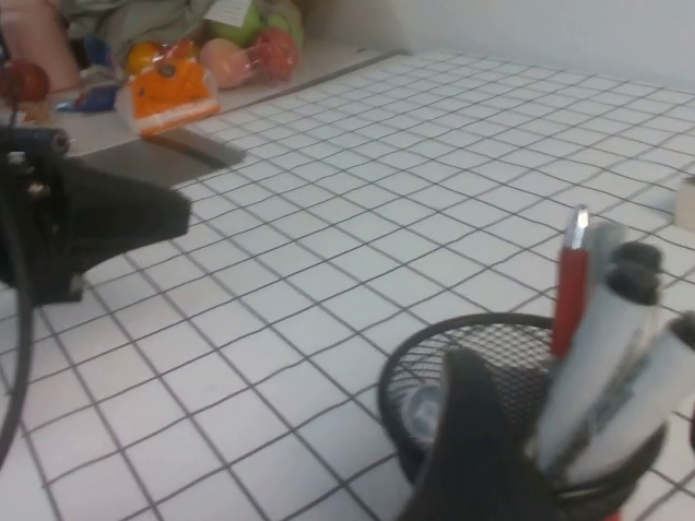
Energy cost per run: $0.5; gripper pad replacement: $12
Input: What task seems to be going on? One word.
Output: Manipulation
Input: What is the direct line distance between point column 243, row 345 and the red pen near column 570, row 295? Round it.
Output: 25 centimeters.
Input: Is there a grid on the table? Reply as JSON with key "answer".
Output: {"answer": "yes"}
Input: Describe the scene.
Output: A black mesh holder with pens or markers in it stands on a white surface marked with a dark grid. Black gripper parts show at the left and bottom of the view. In the background are colourful fruit-like items, an orange packet and a pale wall.
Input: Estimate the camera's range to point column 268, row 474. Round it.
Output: 33 centimeters.
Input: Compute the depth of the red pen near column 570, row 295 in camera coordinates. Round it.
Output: 22 centimeters.
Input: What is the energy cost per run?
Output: The energy cost per run is $0.5.
